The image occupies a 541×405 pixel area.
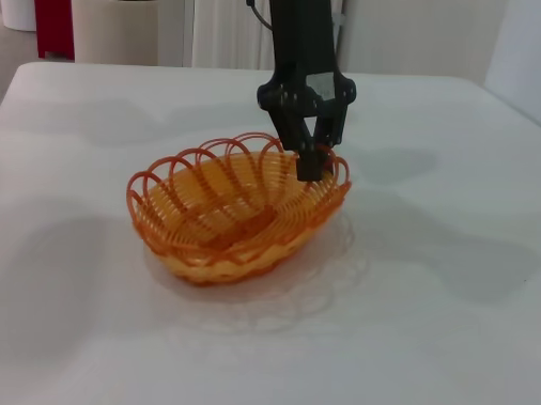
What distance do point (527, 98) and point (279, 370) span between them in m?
0.604

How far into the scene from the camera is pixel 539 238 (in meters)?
0.531

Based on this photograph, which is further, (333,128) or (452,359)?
(333,128)

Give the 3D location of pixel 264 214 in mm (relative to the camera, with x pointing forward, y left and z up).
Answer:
(512, 5, -9)

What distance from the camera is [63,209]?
0.501m

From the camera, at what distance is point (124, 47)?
2.521m

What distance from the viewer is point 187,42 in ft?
8.038

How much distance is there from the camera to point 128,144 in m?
0.625

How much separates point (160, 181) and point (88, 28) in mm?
2198

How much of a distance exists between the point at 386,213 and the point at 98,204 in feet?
0.773

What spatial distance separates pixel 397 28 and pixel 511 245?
3.803ft

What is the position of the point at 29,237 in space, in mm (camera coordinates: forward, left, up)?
(461, 171, -25)

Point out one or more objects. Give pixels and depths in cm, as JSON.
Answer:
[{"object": "basket", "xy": [233, 208], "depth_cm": 51.6}]

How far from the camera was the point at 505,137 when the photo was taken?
739mm

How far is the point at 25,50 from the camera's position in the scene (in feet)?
11.067

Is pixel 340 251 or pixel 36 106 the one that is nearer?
pixel 340 251

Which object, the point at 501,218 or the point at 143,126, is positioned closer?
the point at 501,218

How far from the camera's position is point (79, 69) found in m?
0.823
